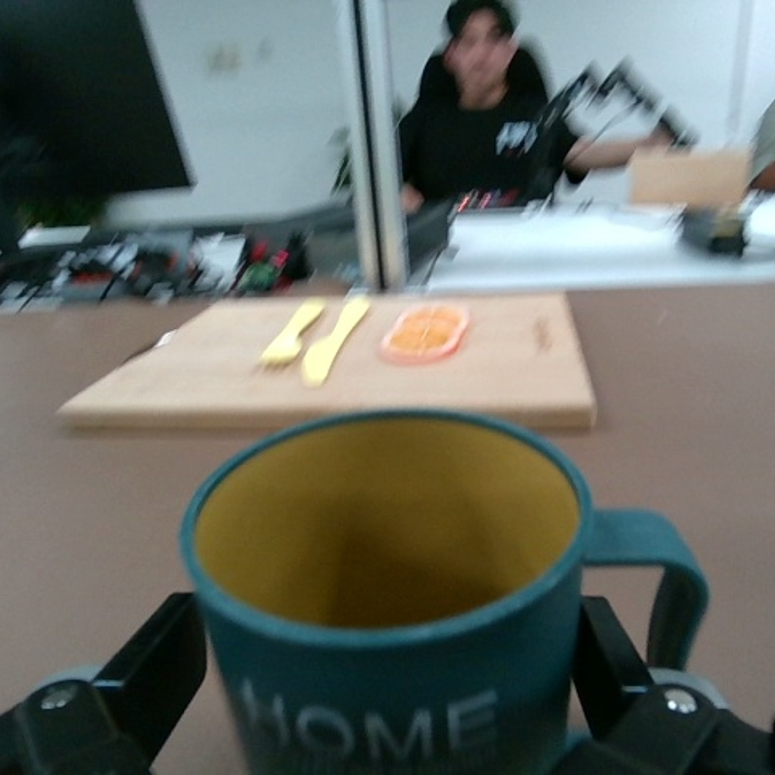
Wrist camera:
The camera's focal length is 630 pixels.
Query: the depth at the cup at pixel (391, 645) (cm)? Round it. Reply in plain English.
Result: It's about 9 centimeters away.
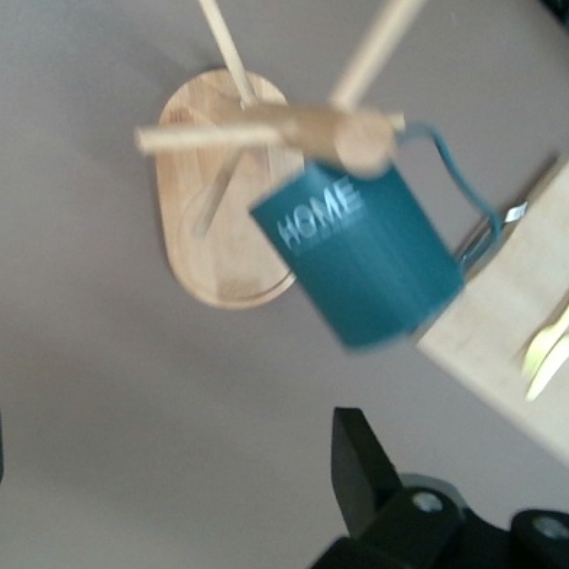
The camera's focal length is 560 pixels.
Query: the depth at the cup at pixel (364, 254) (cm)? Round it. Reply in plain English.
Result: It's about 27 centimeters away.
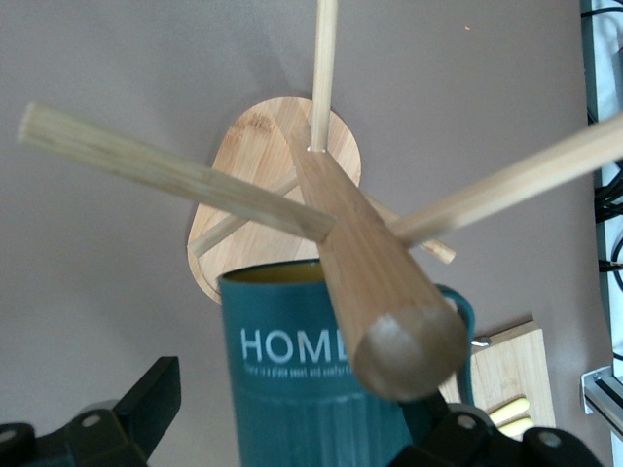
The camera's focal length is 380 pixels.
Query: the depth at the cup at pixel (291, 388) (cm)? Round it. Reply in plain English.
Result: It's about 13 centimeters away.
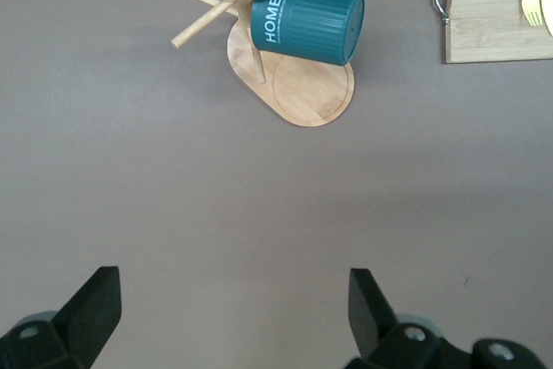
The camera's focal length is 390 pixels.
Query: the depth at the cup at pixel (308, 20) (cm)? Round it. Reply in plain English.
Result: It's about 37 centimeters away.
